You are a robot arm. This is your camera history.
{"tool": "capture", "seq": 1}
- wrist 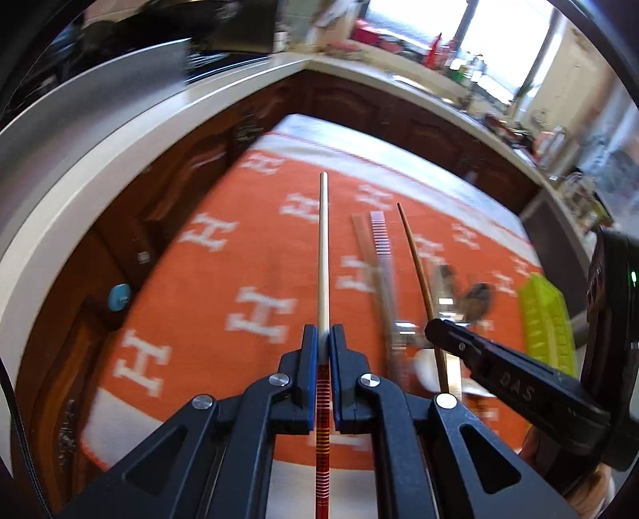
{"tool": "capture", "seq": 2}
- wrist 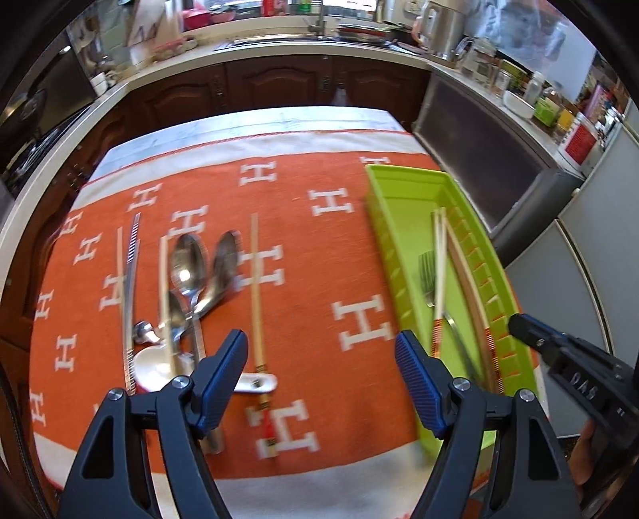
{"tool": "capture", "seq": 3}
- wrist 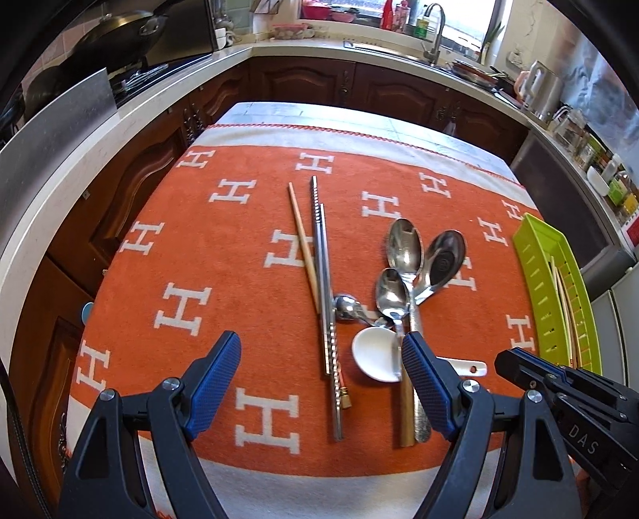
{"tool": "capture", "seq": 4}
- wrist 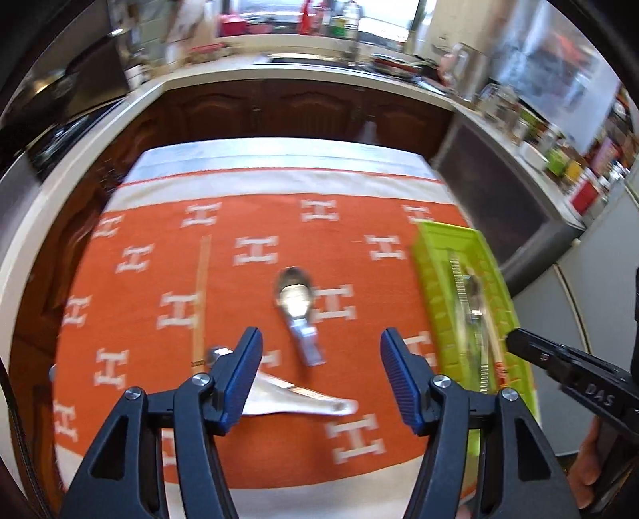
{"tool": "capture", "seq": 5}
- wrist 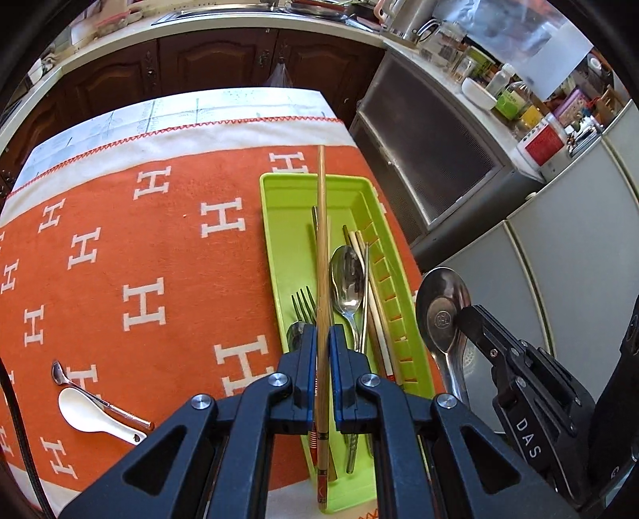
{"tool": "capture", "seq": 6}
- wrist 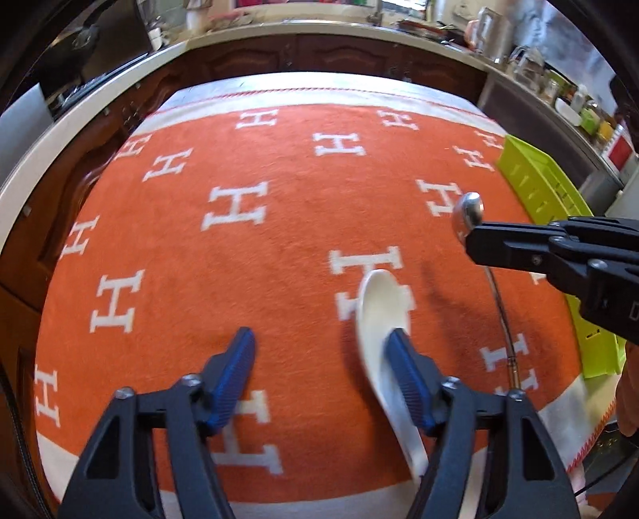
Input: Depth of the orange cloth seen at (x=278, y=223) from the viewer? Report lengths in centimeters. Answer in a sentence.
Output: The orange cloth seen at (x=278, y=223) is at a depth of 16.2 centimeters.
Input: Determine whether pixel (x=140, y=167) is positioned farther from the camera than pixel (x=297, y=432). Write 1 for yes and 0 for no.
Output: 1
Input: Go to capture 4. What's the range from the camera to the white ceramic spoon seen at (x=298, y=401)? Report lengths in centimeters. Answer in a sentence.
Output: The white ceramic spoon seen at (x=298, y=401) is at a depth of 19.9 centimeters.
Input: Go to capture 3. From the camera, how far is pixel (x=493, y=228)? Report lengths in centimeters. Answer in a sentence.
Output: The estimated depth of pixel (x=493, y=228) from the camera is 28.3 centimeters.
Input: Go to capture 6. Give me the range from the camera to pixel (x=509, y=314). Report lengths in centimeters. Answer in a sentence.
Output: The depth of pixel (x=509, y=314) is 13.4 centimeters.
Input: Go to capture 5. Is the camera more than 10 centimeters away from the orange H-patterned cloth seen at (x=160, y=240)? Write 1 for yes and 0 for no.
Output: 1
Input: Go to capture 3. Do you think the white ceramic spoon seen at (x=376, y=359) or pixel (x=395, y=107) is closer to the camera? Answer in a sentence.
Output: Of the two, the white ceramic spoon seen at (x=376, y=359) and pixel (x=395, y=107), the one nearest the camera is the white ceramic spoon seen at (x=376, y=359).
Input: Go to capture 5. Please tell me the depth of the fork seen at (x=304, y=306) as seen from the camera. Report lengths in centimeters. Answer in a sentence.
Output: From the lens, the fork seen at (x=304, y=306) is about 22.3 centimeters away.
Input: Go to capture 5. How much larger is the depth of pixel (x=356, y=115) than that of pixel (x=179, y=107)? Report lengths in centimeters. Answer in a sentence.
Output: Depth-wise, pixel (x=356, y=115) exceeds pixel (x=179, y=107) by 52.1 centimeters.
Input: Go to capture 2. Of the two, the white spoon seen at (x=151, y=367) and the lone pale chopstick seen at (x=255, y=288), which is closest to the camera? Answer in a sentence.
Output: Between the white spoon seen at (x=151, y=367) and the lone pale chopstick seen at (x=255, y=288), the one closer to the camera is the white spoon.
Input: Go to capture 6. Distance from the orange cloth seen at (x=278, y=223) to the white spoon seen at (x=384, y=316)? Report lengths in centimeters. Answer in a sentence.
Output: The actual distance between the white spoon seen at (x=384, y=316) and the orange cloth seen at (x=278, y=223) is close to 9.2 centimeters.
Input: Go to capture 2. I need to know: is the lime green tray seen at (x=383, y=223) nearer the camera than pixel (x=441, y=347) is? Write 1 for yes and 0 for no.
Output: 0
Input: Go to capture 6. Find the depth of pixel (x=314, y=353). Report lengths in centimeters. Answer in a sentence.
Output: Looking through the camera, pixel (x=314, y=353) is about 12.0 centimeters away.
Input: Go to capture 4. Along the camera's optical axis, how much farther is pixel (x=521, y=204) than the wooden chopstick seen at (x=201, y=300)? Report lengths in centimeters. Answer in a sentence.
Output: The range offset of pixel (x=521, y=204) beyond the wooden chopstick seen at (x=201, y=300) is 27.0 centimeters.
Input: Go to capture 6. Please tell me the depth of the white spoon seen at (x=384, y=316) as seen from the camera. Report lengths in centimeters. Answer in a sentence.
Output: Measured from the camera, the white spoon seen at (x=384, y=316) is 11.8 centimeters away.
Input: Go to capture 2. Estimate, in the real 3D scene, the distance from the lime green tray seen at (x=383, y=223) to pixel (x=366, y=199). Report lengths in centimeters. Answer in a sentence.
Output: In the real scene, the lime green tray seen at (x=383, y=223) and pixel (x=366, y=199) are separated by 6.4 centimeters, point to point.
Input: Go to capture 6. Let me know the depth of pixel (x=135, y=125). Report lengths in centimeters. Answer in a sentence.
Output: The depth of pixel (x=135, y=125) is 33.6 centimeters.
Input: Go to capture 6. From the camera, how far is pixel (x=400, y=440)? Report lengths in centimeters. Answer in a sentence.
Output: The camera sees pixel (x=400, y=440) at a depth of 8.9 centimeters.
